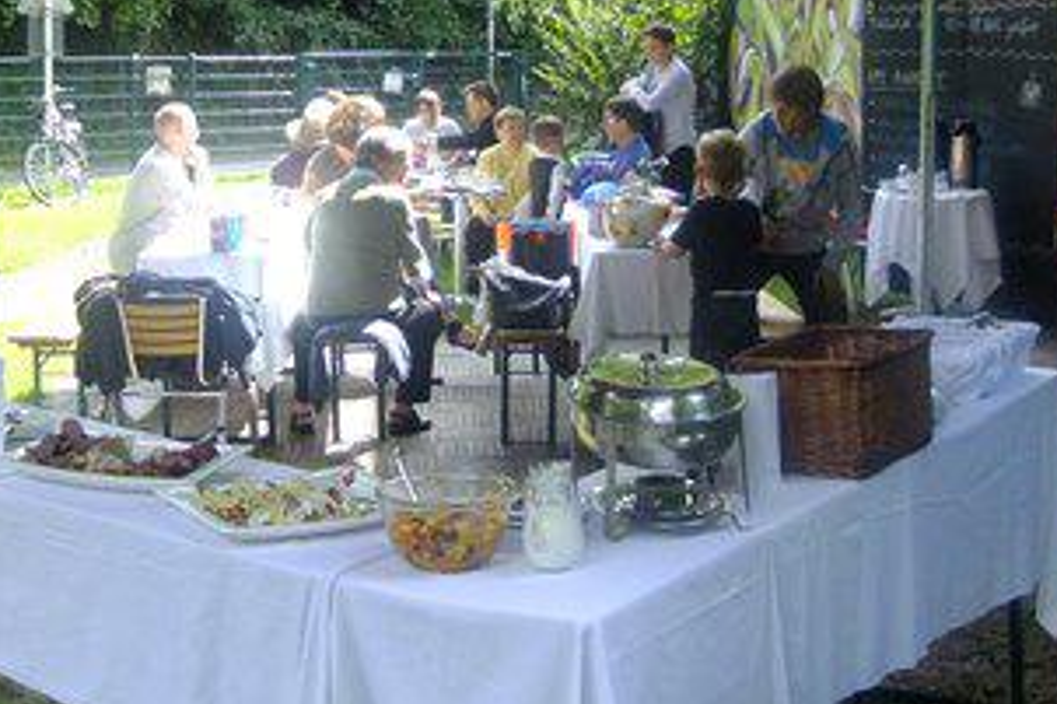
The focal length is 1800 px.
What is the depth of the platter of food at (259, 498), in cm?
297.1
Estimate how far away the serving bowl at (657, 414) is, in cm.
295.3
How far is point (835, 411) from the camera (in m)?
3.201
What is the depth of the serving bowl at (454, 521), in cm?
271.1
